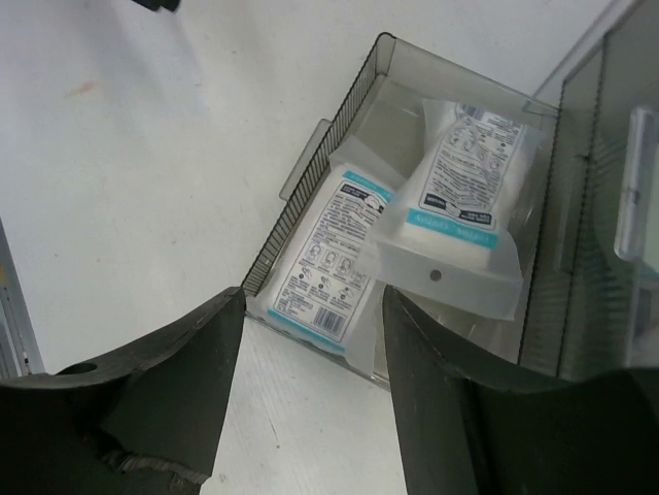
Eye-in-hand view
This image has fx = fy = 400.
Prompt: Work out how far the gripper fingertips are from the drawer seen at <330, 133>. A rough figure will do.
Response: The drawer seen at <330, 133> is 21 centimetres away.

Prompt: Work out how far the gripper fingertips are from the top packet seen at <464, 196>. A rough figure will do.
Response: The top packet seen at <464, 196> is 17 centimetres away.

